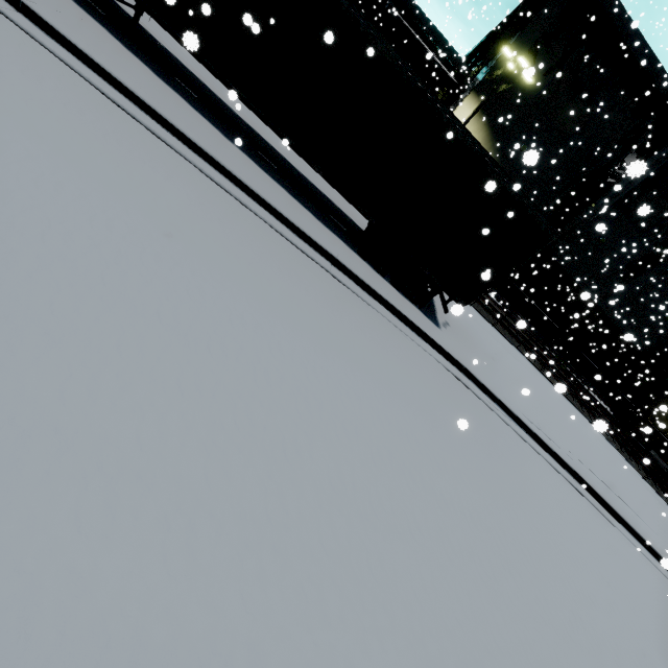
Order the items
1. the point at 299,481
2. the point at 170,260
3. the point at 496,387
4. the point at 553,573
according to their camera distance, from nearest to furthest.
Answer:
the point at 299,481 → the point at 170,260 → the point at 553,573 → the point at 496,387

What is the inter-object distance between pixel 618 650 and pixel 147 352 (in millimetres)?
8397

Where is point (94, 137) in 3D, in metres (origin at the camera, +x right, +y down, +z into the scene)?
(-3.58, -2.94, 4.99)

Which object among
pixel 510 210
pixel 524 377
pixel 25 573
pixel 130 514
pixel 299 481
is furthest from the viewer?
pixel 524 377

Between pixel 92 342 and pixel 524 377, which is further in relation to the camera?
pixel 524 377

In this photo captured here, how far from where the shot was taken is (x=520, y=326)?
618 centimetres

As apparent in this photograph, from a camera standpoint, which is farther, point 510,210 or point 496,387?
point 496,387

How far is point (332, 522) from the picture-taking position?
340cm

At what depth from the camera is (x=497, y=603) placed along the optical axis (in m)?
4.24

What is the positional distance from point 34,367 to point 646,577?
13.2m

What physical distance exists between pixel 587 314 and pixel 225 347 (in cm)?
3468

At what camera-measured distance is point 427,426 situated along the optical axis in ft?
19.8

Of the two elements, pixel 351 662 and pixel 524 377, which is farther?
pixel 524 377

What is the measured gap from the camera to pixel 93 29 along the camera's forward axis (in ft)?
22.8

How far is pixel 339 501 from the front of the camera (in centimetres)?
363

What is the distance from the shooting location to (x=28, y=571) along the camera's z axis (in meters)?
1.88

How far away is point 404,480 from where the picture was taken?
460cm

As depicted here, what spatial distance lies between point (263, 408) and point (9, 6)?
8.18 metres

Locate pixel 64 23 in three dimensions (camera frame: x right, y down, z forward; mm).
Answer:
(-5017, -5774, 6211)

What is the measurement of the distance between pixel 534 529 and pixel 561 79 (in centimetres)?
2810

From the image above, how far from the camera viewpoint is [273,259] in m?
6.29

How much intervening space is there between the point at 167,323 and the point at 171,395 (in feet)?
2.98

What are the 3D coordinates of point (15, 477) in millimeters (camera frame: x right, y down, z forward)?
(-1993, 897, 2088)
